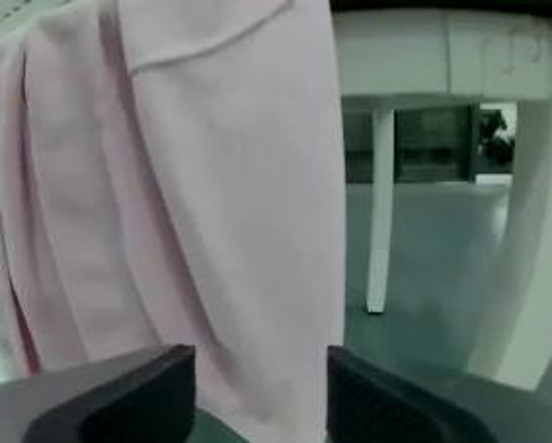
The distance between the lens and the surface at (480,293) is 1.04 m.
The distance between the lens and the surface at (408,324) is 0.94 m.
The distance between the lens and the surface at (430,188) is 2.45 m.
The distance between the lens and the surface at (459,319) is 0.93 m.
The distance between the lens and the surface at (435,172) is 2.63 m.
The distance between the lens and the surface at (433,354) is 0.80 m.
